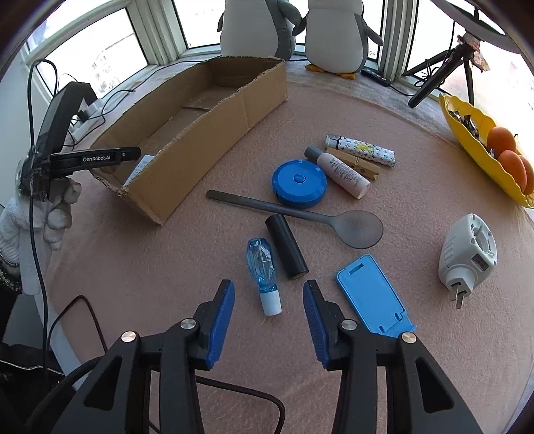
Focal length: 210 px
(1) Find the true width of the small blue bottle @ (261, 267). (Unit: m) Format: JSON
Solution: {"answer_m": 0.015}
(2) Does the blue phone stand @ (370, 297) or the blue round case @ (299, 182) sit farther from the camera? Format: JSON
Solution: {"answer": "blue round case"}
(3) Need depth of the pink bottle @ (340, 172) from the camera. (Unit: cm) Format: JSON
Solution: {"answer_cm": 17.0}
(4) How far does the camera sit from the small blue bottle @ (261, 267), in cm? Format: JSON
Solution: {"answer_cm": 13.6}
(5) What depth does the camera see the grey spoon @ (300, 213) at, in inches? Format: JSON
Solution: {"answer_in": 6.7}
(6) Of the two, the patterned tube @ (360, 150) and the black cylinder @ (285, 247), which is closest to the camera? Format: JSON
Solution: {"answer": "black cylinder"}
